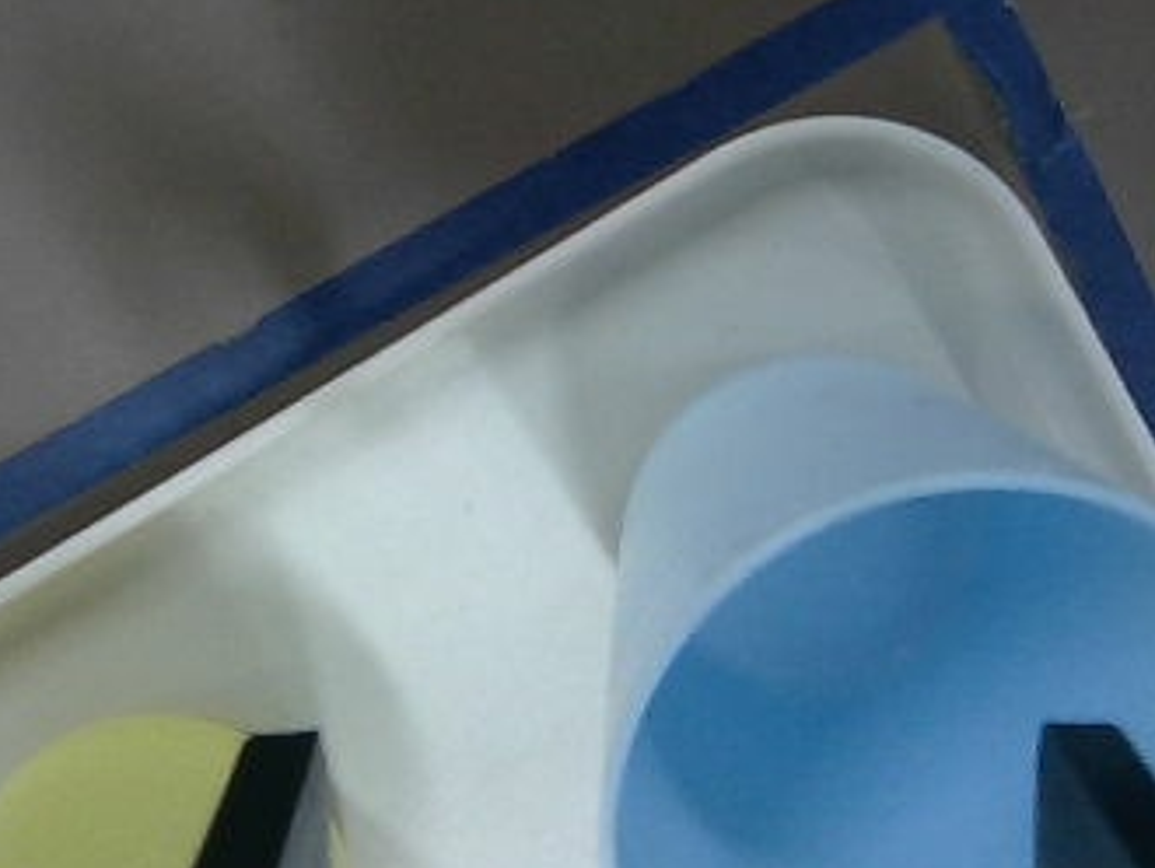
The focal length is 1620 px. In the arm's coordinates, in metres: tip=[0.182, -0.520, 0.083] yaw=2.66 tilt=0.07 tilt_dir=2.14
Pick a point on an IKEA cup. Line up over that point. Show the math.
IKEA cup: at (873, 582)
Spot straight below the gripper: (605, 523)
Error right in the picture ~ 0.040 m
Error up in the picture ~ -0.010 m
Picture right, in the arm's axes = (cos(yaw), sin(yaw)) = (cos(2.66), sin(2.66)) = (-0.886, 0.463)
Picture up, in the arm's axes = (-sin(yaw), cos(yaw)) = (-0.463, -0.886)
Move = error right * picture right + error up * picture up = 0.040 * (-0.886, 0.463) + (-0.010) * (-0.463, -0.886) = (-0.031, 0.027) m
New position = tip + move = (0.182, -0.520) + (-0.031, 0.027) = (0.151, -0.493) m
Length of the move = sqrt((-0.031)**2 + 0.027**2) = 0.041 m
Lined up before the move (within 0.02 m)? 0.041 >= 0.02, so no
